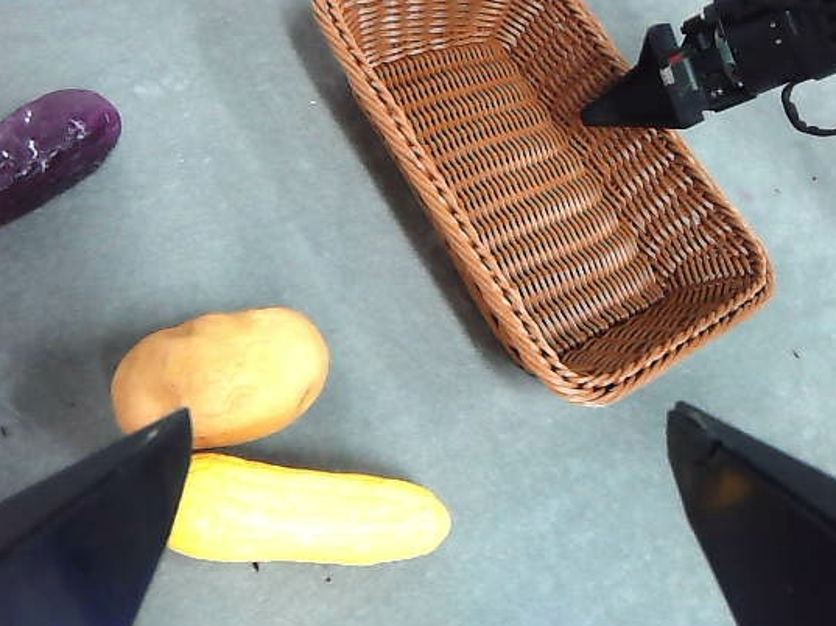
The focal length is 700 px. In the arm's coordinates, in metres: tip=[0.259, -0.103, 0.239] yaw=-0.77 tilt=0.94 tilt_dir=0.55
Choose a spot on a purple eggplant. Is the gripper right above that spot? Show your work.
Purple eggplant: at (58, 137)
Where the gripper would land: (269, 596)
Offset right in the picture ≈ -0.130 m
Offset up in the picture ≈ 0.194 m
Picture right, in the arm's axes = (cos(yaw), sin(yaw)) = (cos(-0.77), sin(-0.77)) = (0.718, -0.696)
Picture up, in the arm's axes = (-sin(yaw), cos(yaw)) = (0.696, 0.718)
Move = offset right × picture right + offset up × picture up = -0.130 × (0.718, -0.696) + 0.194 × (0.696, 0.718) = (0.042, 0.230) m
Target = tip + move = (0.259, -0.103) + (0.042, 0.230) = (0.301, 0.127) m
Length of the move = √(0.042² + 0.230²) = 0.234 m
Lined up (within 0.02 m)? 0.234 ≥ 0.02, so no
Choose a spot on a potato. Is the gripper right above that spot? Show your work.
Potato: at (249, 369)
Where the gripper would land: (269, 596)
Offset right in the picture ≈ -0.026 m
Offset up in the picture ≈ 0.080 m
Picture right, in the arm's axes = (cos(yaw), sin(yaw)) = (cos(-0.77), sin(-0.77)) = (0.718, -0.696)
Picture up, in the arm's axes = (-sin(yaw), cos(yaw)) = (0.696, 0.718)
Move = offset right × picture right + offset up × picture up = -0.026 × (0.718, -0.696) + 0.080 × (0.696, 0.718) = (0.037, 0.076) m
Target = tip + move = (0.259, -0.103) + (0.037, 0.076) = (0.296, -0.027) m
Length of the move = √(0.037² + 0.076²) = 0.085 m
Lined up (within 0.02 m)? 0.085 ≥ 0.02, so no
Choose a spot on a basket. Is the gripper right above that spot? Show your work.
Basket: at (601, 253)
Where the gripper would land: (269, 596)
Offset right in the picture ≈ 0.190 m
Offset up in the picture ≈ 0.215 m
Picture right, in the arm's axes = (cos(yaw), sin(yaw)) = (cos(-0.77), sin(-0.77)) = (0.718, -0.696)
Picture up, in the arm's axes = (-sin(yaw), cos(yaw)) = (0.696, 0.718)
Move = offset right × picture right + offset up × picture up = 0.190 × (0.718, -0.696) + 0.215 × (0.696, 0.718) = (0.286, 0.022) m
Target = tip + move = (0.259, -0.103) + (0.286, 0.022) = (0.545, -0.081) m
Length of the move = √(0.286² + 0.022²) = 0.287 m
Lined up (within 0.02 m)? 0.287 ≥ 0.02, so no
